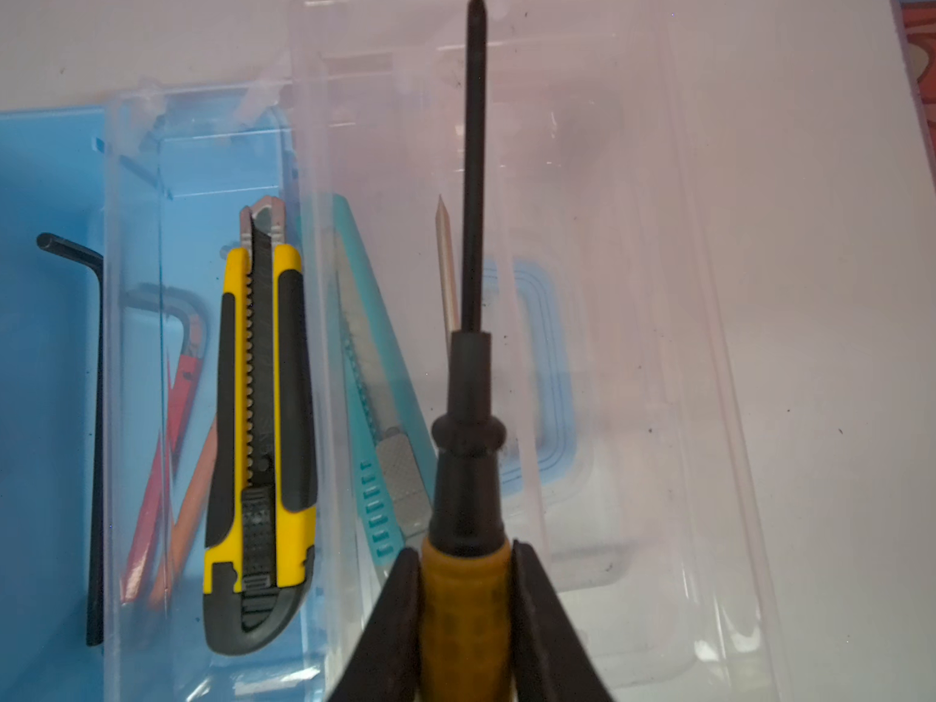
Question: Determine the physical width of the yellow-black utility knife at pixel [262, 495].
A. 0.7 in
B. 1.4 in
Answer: B

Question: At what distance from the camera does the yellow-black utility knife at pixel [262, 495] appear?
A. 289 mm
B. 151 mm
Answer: B

